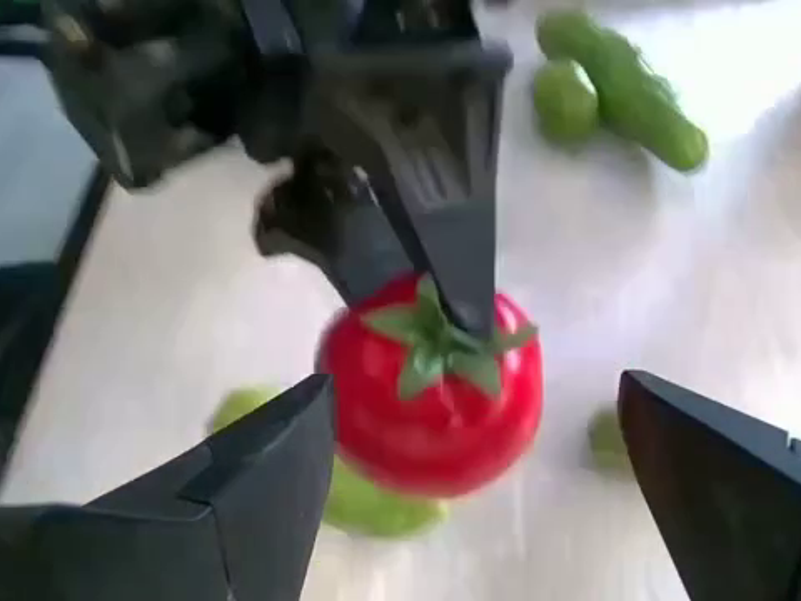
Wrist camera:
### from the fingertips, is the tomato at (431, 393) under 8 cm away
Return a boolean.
True

